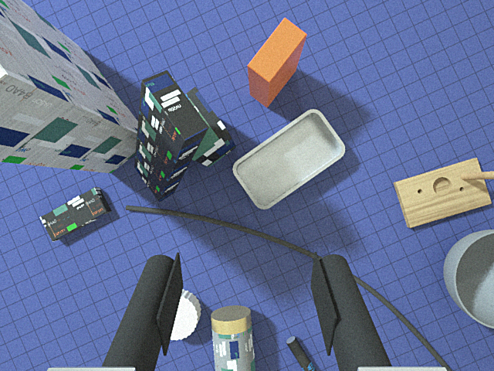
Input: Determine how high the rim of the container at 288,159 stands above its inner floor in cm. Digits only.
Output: 2.1
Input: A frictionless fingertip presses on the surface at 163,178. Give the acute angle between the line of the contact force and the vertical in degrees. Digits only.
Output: 62
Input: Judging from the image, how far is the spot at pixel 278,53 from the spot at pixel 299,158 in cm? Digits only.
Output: 13.7
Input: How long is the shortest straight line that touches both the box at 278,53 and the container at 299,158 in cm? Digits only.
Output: 3.6
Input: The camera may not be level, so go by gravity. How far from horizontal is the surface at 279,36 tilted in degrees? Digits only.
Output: 0
